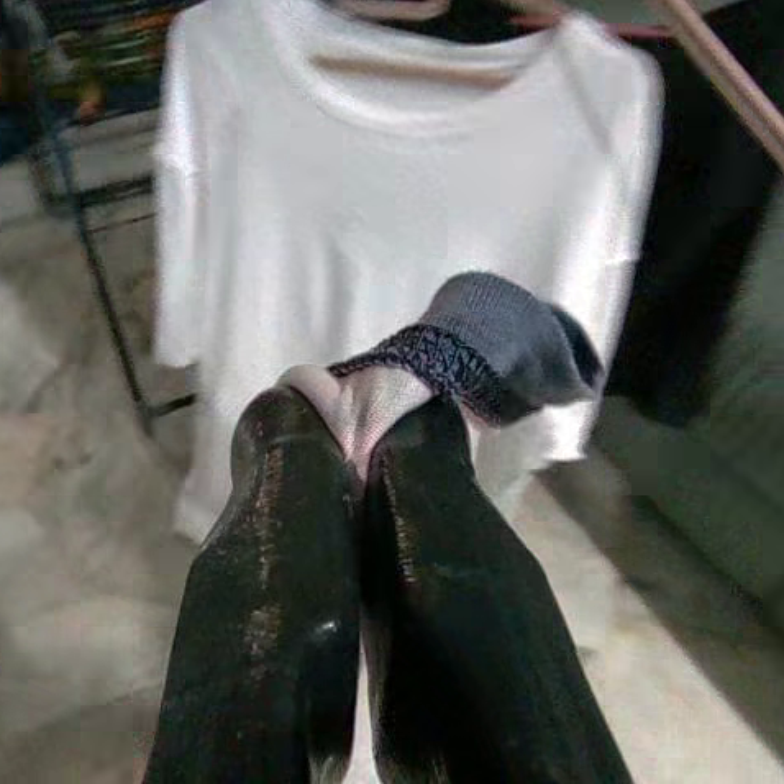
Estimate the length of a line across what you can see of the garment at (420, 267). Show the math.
True span ≈ 45.1 cm
Endpoints: (159, 267), (630, 267)
Span in the image = 630 - 159 = 471 px
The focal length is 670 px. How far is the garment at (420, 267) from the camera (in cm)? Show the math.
Depth = focal length × true span / span in the image = 670 × 45.1 / 471 = 64.2 cm
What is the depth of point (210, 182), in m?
0.639
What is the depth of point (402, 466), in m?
0.072
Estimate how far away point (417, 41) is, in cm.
50.1
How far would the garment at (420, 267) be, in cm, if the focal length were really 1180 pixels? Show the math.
Depth = focal length × true span / span in the image = 1180 × 45.1 / 471 = 113.0 cm
